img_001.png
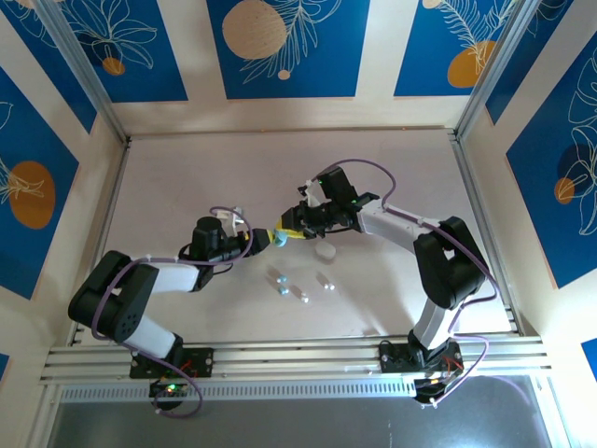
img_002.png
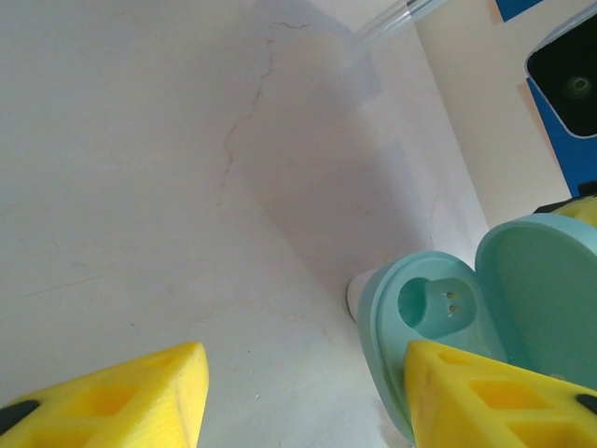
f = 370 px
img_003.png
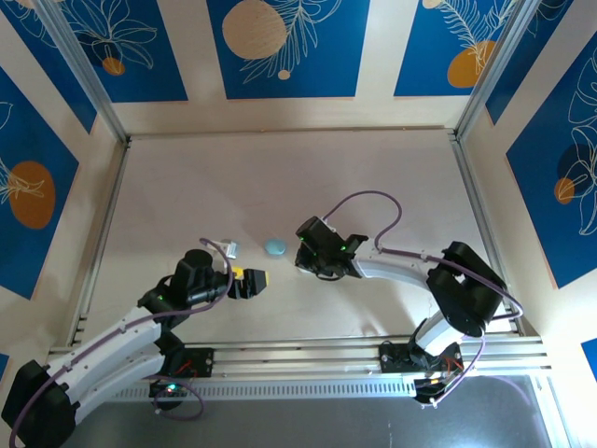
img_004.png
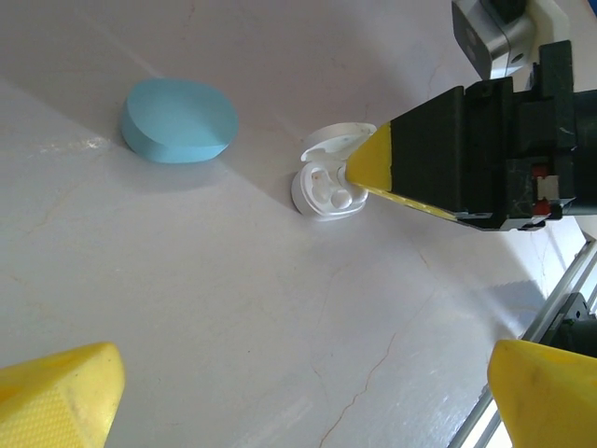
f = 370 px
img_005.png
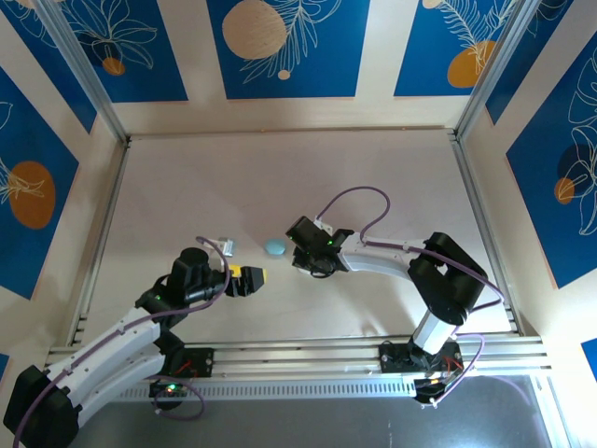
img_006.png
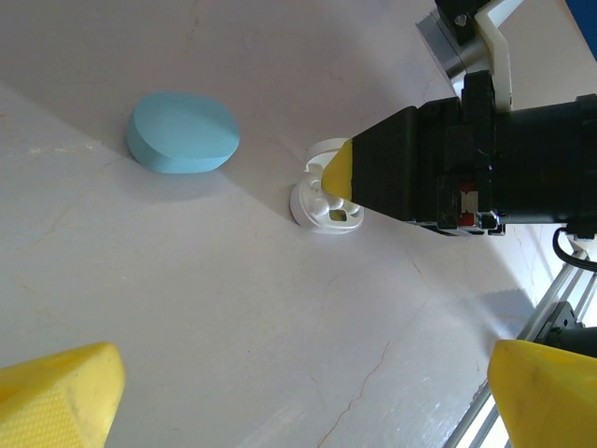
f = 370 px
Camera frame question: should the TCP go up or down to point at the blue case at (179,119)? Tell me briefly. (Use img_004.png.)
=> Should be up.
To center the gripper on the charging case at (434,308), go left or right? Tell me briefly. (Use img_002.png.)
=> Right for the charging case at (434,308).
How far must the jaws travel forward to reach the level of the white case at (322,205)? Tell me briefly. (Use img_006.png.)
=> That'd be 6.1 in.
